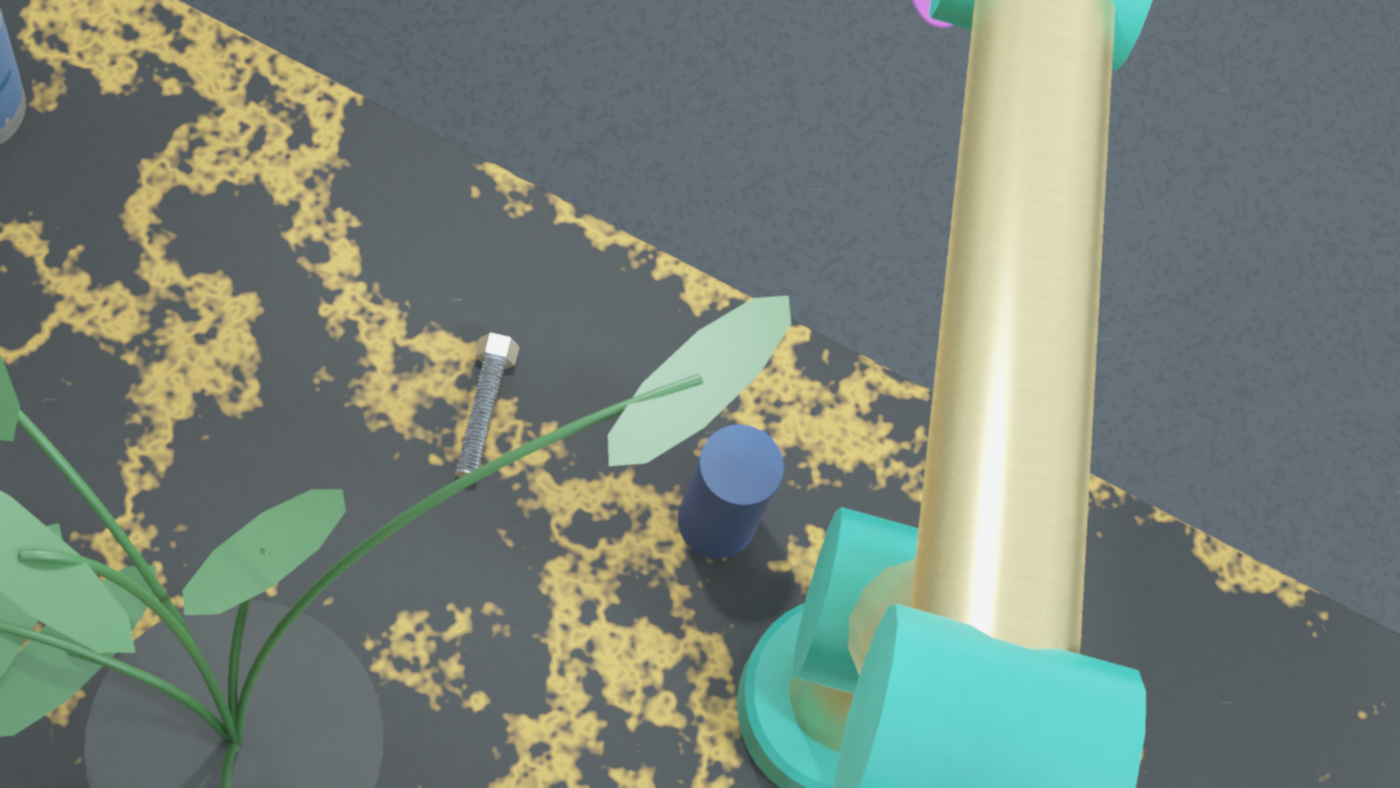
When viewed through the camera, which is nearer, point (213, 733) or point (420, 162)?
point (213, 733)

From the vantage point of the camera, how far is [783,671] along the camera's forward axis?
1.156 m

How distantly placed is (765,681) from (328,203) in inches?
13.92

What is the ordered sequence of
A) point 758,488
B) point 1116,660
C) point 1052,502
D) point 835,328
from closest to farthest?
1. point 1052,502
2. point 758,488
3. point 1116,660
4. point 835,328

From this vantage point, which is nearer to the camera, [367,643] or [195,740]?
[195,740]

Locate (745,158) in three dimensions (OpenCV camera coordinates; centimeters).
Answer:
(4.4, -22.6, 222.1)

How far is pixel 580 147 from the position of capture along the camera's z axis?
2.201 m

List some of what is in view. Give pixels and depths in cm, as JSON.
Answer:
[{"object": "cylinder", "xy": [730, 491], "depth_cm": 112.9}]

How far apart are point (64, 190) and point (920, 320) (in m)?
1.095

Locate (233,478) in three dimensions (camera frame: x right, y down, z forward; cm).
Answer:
(-24.0, 4.3, 119.1)

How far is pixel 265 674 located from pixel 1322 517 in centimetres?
136.9

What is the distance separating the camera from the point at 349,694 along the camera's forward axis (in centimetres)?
104.0

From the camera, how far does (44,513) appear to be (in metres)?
1.171

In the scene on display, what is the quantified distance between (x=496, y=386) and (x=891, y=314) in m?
1.011

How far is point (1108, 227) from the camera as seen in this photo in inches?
88.44

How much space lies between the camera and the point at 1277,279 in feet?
7.384

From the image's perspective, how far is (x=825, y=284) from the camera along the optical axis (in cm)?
218.4

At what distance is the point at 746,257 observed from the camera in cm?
218.3
